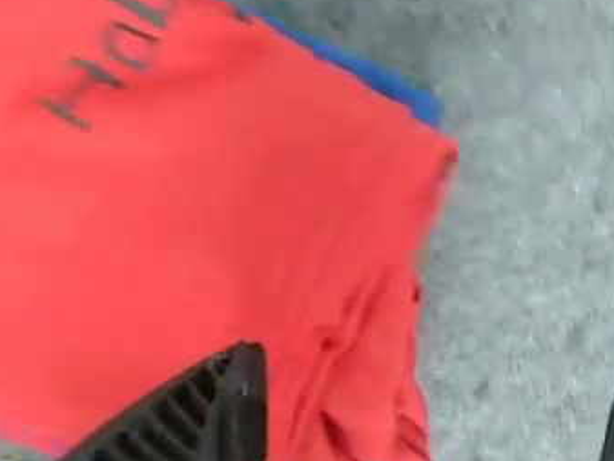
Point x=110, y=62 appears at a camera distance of 202mm.
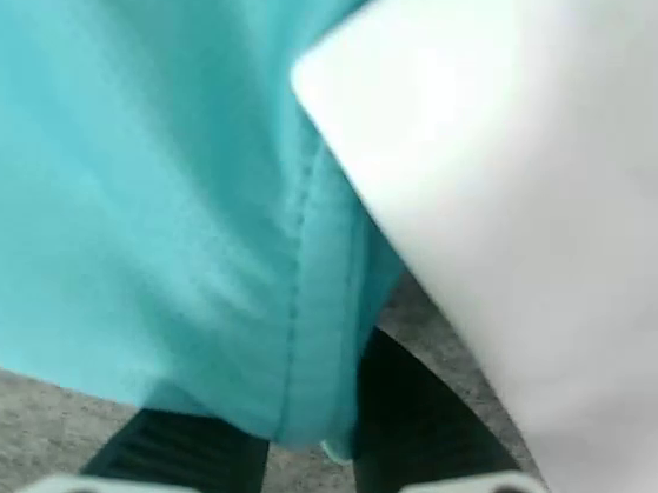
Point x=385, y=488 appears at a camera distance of 81mm.
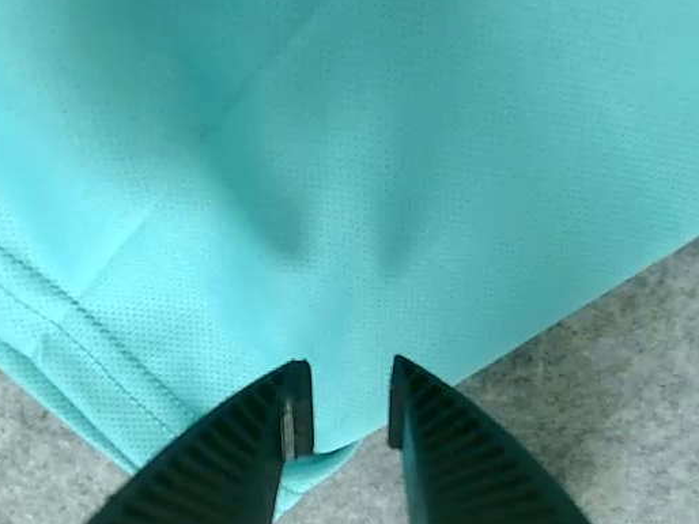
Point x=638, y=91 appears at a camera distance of 143mm.
